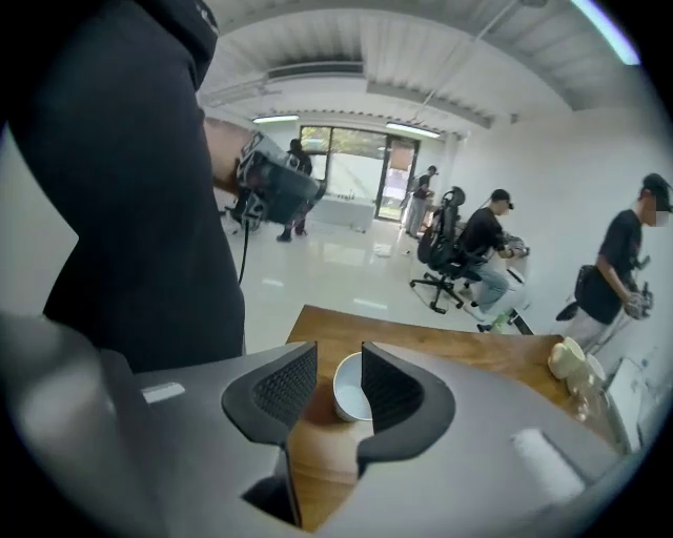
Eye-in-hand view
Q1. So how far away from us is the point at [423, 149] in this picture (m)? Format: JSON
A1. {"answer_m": 3.596}

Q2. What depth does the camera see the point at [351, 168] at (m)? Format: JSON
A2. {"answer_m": 4.294}

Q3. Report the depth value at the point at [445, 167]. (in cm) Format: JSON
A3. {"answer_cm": 339.8}

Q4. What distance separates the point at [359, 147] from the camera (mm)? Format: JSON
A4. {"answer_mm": 3979}

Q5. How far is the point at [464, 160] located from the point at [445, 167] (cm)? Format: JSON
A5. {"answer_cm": 71.9}

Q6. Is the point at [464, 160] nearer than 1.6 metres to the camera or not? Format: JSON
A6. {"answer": false}

